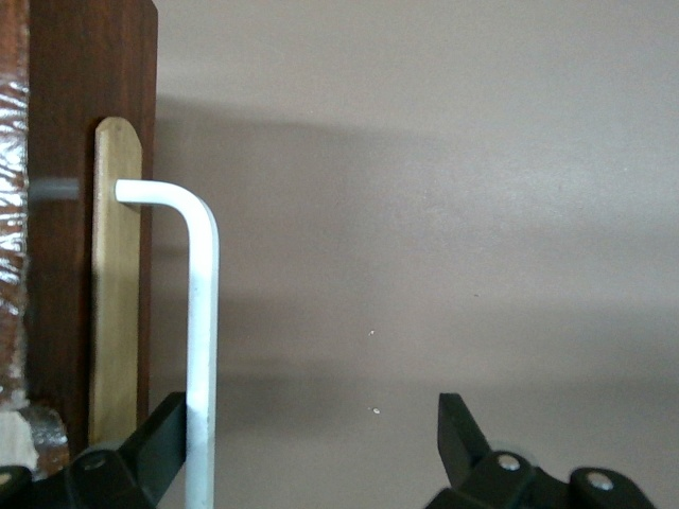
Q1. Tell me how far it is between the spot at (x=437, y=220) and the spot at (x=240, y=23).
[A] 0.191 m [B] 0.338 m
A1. [A] 0.191 m

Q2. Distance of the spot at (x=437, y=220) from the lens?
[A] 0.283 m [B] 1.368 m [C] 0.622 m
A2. [A] 0.283 m

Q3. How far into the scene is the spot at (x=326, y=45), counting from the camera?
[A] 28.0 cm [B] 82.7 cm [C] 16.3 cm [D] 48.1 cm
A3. [A] 28.0 cm

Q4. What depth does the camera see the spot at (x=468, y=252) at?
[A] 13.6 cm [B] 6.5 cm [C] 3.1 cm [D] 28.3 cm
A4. [D] 28.3 cm

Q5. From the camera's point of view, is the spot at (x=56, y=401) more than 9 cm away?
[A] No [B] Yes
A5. [B] Yes

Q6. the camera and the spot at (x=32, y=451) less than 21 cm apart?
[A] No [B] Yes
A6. [B] Yes

